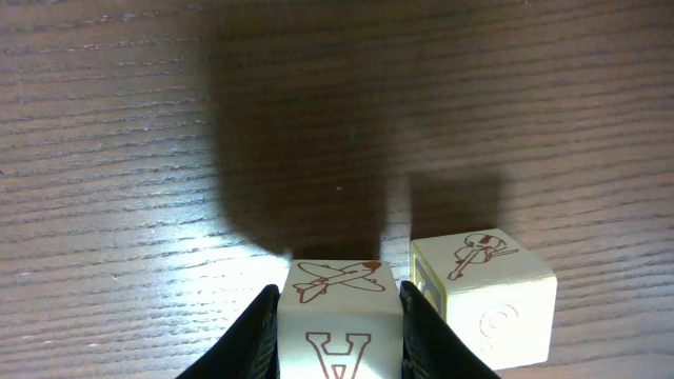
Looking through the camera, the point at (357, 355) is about 8 centimetres away.
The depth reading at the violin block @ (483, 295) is 9 centimetres.
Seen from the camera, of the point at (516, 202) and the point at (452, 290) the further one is the point at (516, 202).
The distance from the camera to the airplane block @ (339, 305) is 8 centimetres.
